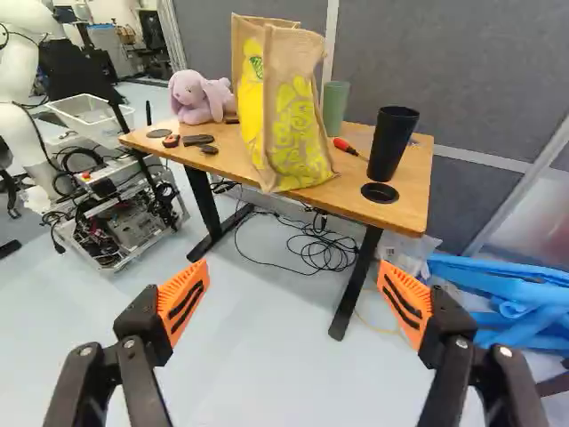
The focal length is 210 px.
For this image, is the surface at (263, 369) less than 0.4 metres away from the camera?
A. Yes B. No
B
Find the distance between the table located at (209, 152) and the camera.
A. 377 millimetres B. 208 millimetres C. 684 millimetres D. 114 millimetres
C
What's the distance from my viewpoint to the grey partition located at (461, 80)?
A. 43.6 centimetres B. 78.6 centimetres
B
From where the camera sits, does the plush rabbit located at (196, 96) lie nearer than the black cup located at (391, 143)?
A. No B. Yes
A
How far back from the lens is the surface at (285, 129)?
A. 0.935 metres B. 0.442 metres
B
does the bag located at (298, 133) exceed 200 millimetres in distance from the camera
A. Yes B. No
A
